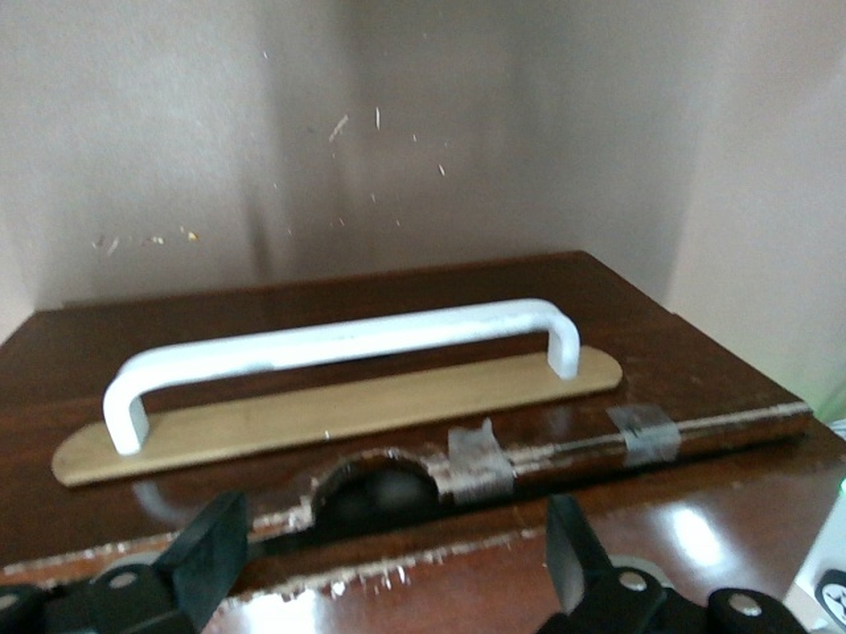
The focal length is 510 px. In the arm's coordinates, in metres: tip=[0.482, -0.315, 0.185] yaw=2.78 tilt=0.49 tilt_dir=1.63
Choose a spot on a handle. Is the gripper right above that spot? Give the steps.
Handle: pixel (168, 366)
Going straight down, the gripper lands at: (395, 516)
Gap right in the picture ~ -0.065 m
Gap up in the picture ~ 0.044 m
Picture right, in the arm's axes = (cos(yaw), sin(yaw)) = (cos(2.78), sin(2.78)) = (-0.935, 0.354)
Picture up, in the arm's axes = (-sin(yaw), cos(yaw)) = (-0.354, -0.935)
Move = gap right * picture right + gap up * picture up = -0.065 * (-0.935, 0.354) + 0.044 * (-0.354, -0.935) = (0.045, -0.064) m
New position = tip + move = (0.482, -0.315) + (0.045, -0.064) = (0.527, -0.379) m
Distance to move = sqrt(0.045**2 + (-0.064)**2) = 0.078 m
Lined up (within 0.02 m)? 0.078 >= 0.02, so no
